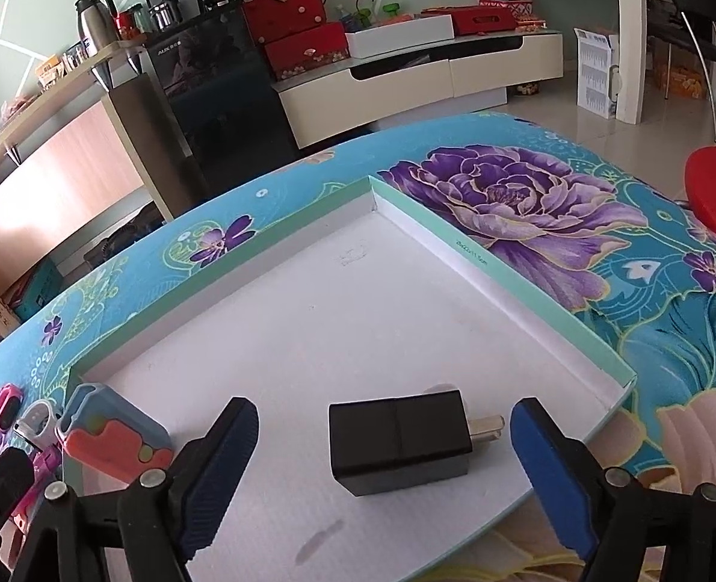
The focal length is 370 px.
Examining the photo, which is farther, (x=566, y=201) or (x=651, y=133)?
(x=651, y=133)

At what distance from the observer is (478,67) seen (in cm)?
121.9

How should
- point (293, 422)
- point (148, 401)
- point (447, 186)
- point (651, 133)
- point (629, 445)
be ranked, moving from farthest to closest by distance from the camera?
point (651, 133) → point (447, 186) → point (148, 401) → point (293, 422) → point (629, 445)

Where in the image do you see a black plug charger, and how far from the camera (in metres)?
(401, 446), 0.122 metres

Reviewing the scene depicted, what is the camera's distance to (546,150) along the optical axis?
295mm

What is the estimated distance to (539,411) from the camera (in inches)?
3.71

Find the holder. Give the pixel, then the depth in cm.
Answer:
(106,425), 14.5 cm

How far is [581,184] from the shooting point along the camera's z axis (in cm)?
24.7

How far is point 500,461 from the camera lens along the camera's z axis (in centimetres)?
14.0

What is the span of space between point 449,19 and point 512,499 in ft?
5.021

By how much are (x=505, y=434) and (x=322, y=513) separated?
0.091 metres

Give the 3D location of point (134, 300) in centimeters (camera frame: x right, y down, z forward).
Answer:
(-21.0, 0.7, 30.1)

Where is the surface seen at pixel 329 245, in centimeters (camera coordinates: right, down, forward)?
(-2.1, -3.3, 27.1)

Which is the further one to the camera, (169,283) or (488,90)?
(488,90)

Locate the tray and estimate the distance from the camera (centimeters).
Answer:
[515,287], 17.5 centimeters

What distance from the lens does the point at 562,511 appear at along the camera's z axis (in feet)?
0.214

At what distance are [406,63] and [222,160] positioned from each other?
0.740 metres

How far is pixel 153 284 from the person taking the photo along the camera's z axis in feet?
1.009

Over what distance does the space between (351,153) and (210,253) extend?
0.564 feet

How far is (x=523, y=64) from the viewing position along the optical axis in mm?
1260
